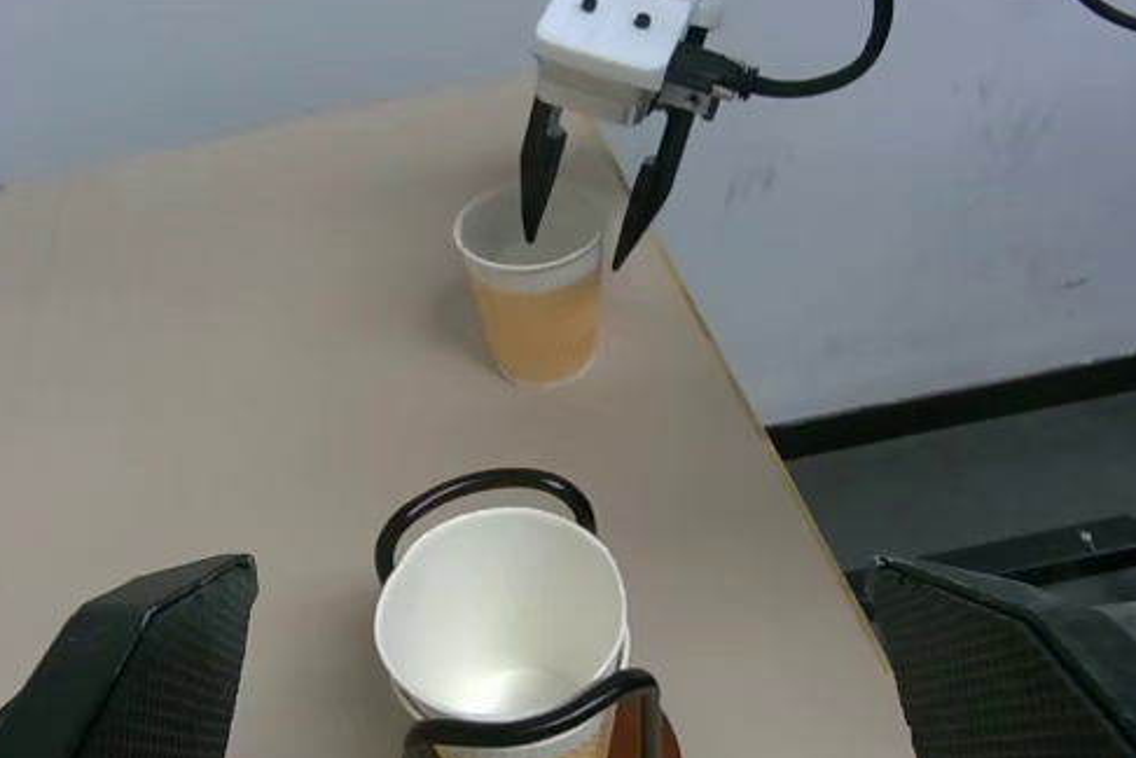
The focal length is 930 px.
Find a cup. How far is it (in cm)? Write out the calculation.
Pixel: (538, 293)
Edges: (470, 284), (599, 284)
Apparent size = 599 - 470 = 129 px
Real size ≈ 6.0 cm
Depth = focal length * real size / apparent size = 930 * 6.0 / 129 = 43.3 cm
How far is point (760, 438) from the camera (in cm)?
43.5
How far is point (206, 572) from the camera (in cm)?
9.1
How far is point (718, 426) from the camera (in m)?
0.443
